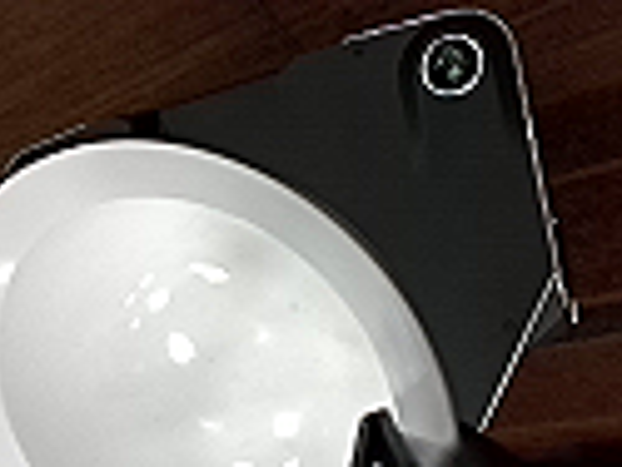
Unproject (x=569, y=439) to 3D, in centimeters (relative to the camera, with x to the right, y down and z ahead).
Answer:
(39.6, 31.7, 66.1)

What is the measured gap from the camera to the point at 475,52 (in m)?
0.363

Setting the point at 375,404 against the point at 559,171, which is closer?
the point at 375,404

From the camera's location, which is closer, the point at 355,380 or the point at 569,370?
the point at 355,380

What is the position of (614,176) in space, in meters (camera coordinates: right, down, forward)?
(0.399, -0.075, 0.563)

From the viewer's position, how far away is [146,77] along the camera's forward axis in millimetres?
759

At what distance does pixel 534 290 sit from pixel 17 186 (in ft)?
1.142

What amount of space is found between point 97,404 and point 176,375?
0.096 ft

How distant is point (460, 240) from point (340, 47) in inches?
8.19

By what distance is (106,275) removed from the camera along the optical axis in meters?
0.160

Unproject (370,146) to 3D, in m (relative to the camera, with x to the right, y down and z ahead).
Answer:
(0.054, -0.079, 0.402)

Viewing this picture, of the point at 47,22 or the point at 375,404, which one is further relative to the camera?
the point at 47,22

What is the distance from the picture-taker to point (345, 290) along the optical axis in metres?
0.141

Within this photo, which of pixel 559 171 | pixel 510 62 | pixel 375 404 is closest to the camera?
pixel 375 404

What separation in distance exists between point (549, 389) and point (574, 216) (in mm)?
268

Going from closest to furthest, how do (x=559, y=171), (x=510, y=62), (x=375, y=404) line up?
(x=375, y=404) → (x=510, y=62) → (x=559, y=171)

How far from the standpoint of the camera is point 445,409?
5.07 inches

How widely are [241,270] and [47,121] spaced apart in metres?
0.845

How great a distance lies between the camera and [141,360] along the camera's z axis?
0.532 feet

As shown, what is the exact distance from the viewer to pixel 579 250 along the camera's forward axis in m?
0.594

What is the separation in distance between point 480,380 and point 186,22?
0.657 m

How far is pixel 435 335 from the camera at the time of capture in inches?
14.93

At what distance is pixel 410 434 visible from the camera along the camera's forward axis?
0.131 m
